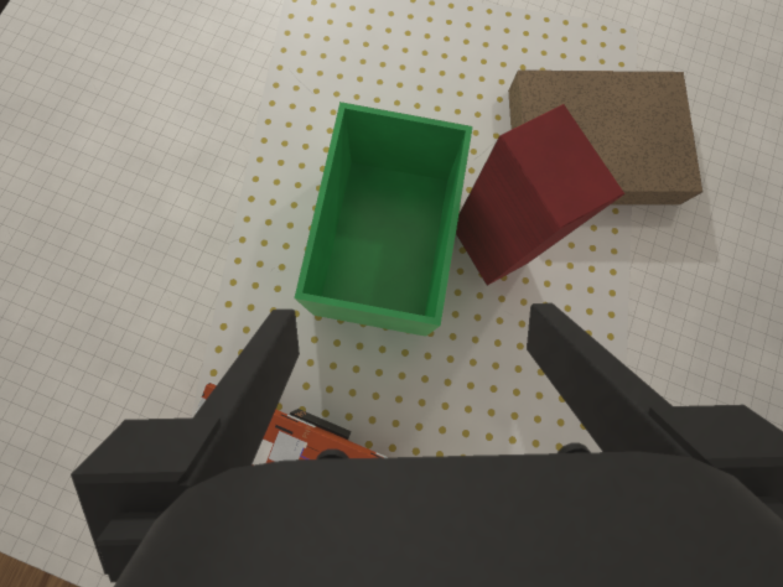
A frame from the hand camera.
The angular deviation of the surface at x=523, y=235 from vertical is 0 degrees.
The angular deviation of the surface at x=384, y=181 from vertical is 90 degrees.
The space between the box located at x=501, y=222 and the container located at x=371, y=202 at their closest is 0.7 centimetres.
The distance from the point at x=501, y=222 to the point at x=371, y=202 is 13.8 centimetres.
